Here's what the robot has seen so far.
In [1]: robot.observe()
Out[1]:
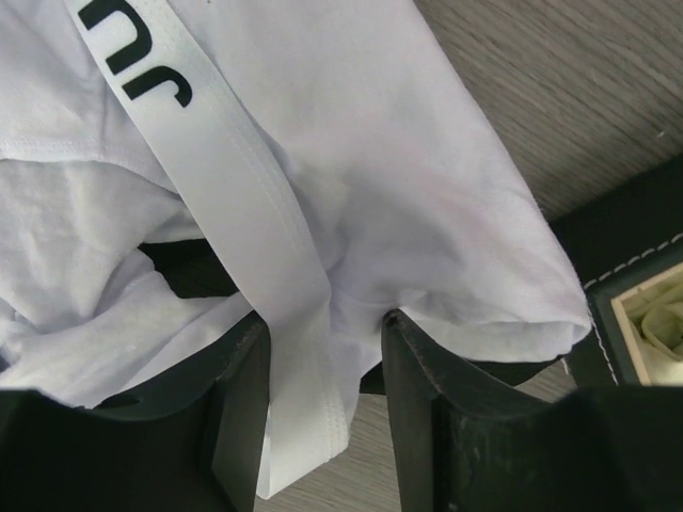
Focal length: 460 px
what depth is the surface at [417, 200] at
137 mm
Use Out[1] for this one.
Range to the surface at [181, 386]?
82 mm
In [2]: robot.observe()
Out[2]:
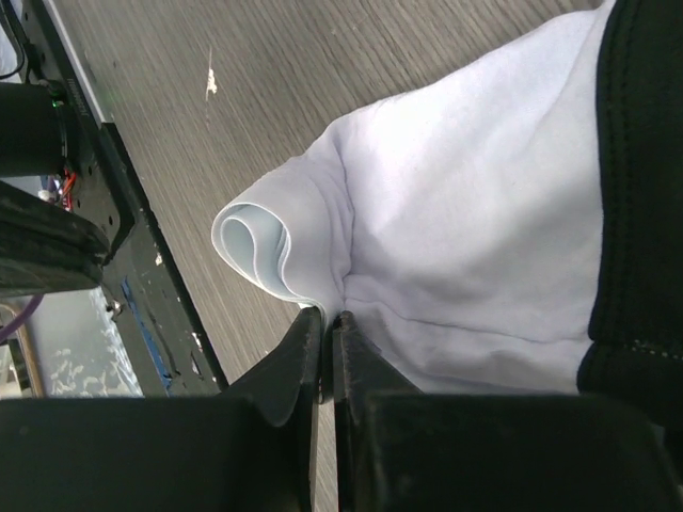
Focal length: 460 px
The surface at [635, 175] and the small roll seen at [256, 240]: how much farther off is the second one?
51 mm
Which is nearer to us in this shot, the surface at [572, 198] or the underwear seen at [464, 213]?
the surface at [572, 198]
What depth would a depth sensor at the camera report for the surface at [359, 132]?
146 mm
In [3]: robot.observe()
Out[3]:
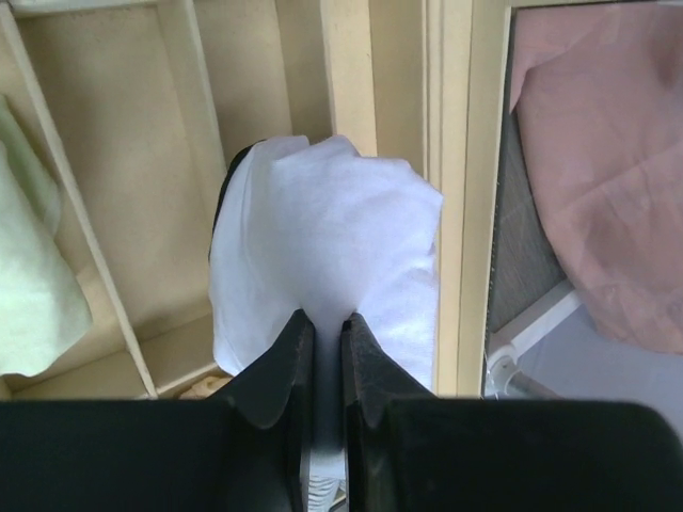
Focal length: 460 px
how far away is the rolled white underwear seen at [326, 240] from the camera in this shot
133 mm
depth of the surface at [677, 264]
357 mm
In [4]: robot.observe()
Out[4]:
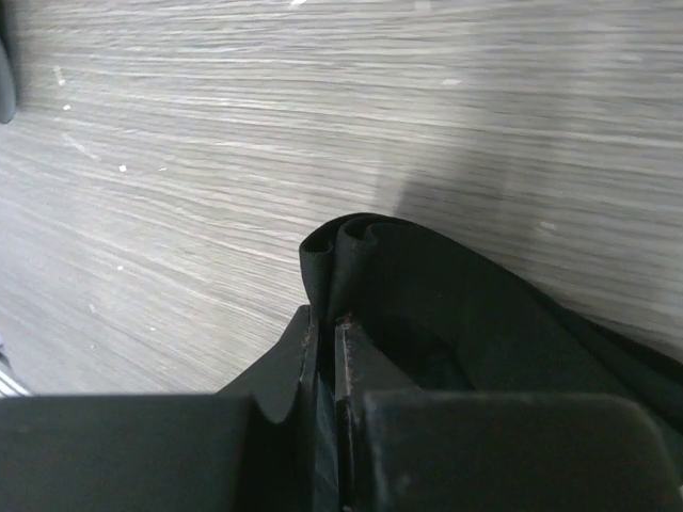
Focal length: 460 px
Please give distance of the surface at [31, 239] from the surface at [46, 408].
402 mm
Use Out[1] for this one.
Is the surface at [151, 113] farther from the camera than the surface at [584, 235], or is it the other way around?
the surface at [584, 235]
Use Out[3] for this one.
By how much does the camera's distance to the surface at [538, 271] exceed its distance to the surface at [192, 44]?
282 mm
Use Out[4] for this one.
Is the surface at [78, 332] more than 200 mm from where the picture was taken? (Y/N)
Y
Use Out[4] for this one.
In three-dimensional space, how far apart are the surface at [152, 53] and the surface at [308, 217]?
111 mm
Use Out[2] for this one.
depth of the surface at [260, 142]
196 mm
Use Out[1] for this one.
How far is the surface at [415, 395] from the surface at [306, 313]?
67 mm
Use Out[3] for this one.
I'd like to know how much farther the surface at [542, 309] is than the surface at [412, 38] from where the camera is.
237 mm
